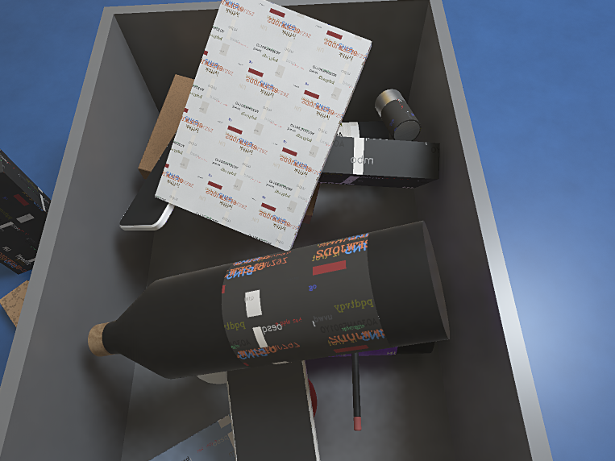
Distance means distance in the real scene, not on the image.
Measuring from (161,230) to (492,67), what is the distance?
0.60 metres

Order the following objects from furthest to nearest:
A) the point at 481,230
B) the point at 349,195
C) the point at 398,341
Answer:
the point at 349,195 > the point at 481,230 > the point at 398,341

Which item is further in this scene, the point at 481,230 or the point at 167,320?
the point at 481,230

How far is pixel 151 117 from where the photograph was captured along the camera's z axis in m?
0.68

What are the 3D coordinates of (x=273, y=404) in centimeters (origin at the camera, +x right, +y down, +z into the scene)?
(-3.1, 15.7, 42.4)

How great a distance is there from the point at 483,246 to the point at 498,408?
13.3 cm

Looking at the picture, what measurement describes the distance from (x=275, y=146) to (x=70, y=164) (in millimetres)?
198

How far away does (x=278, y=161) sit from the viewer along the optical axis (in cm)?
46.0

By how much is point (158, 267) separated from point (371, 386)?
1.053 ft

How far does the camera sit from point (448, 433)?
0.53 meters

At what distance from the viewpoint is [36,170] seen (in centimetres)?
73.0

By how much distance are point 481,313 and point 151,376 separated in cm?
39.2

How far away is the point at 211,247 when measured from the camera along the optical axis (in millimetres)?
650

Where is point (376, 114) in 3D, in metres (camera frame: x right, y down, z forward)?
(0.106, -0.178, 0.721)

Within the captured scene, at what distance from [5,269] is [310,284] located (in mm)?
527

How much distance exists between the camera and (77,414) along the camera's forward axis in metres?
0.44

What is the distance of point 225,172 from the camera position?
1.532 ft

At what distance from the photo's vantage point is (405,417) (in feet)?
1.76

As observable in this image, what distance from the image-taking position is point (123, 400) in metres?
0.54

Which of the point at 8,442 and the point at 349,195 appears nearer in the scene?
the point at 8,442

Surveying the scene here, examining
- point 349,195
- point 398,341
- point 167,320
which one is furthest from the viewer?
point 349,195

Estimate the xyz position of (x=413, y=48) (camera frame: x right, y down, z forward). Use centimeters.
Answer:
(13.9, -23.7, 61.2)

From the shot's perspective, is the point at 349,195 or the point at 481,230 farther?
the point at 349,195
